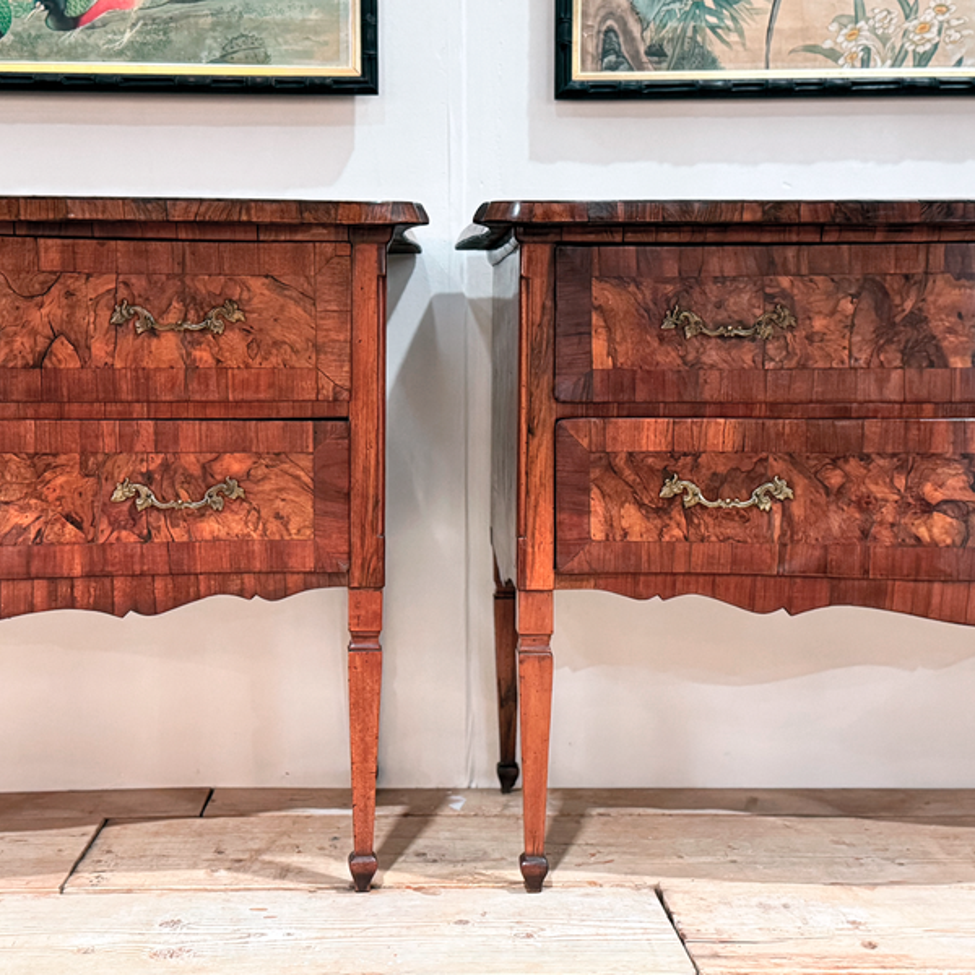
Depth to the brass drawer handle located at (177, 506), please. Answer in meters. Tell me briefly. Close to 1.68 metres.
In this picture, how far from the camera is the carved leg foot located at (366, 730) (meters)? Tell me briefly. 1.75 metres or so.
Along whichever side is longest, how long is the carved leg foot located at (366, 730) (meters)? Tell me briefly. I make the carved leg foot located at (366, 730) about 0.36 metres.
